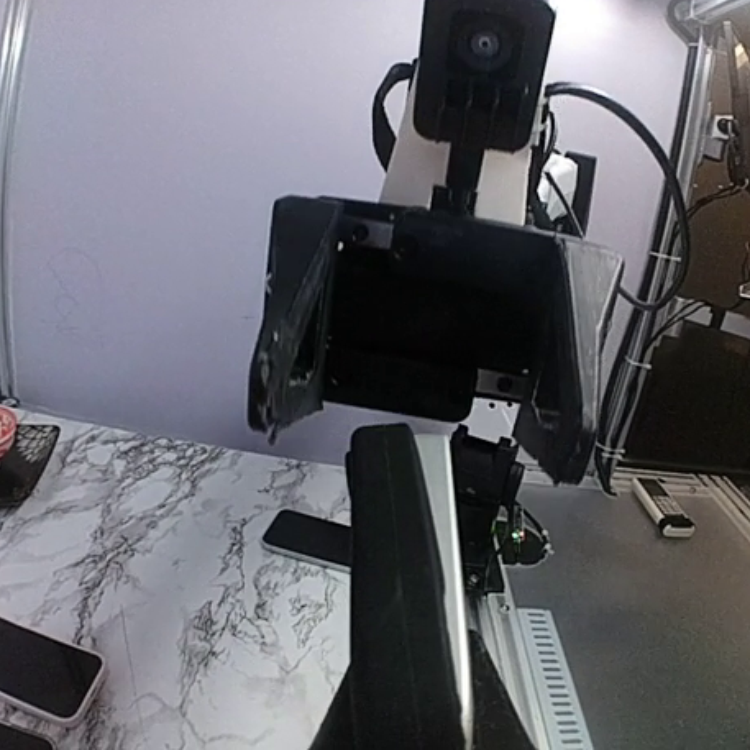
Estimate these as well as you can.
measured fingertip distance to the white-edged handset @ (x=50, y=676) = 41.7 cm.
